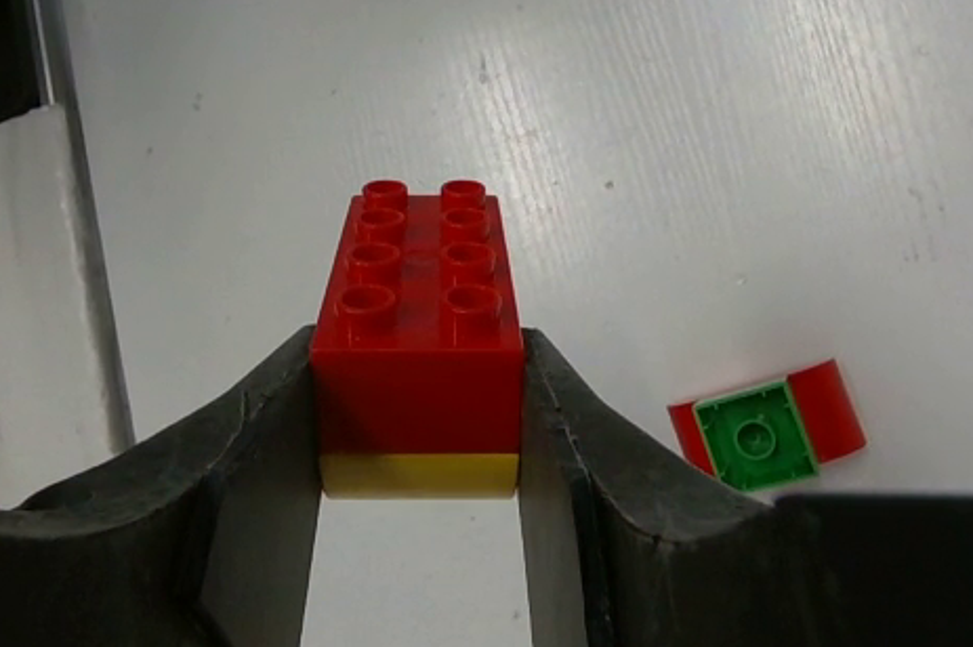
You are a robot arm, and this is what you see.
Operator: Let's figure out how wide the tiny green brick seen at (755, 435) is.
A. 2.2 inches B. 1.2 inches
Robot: B.
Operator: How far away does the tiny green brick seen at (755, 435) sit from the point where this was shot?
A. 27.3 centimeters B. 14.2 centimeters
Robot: A.
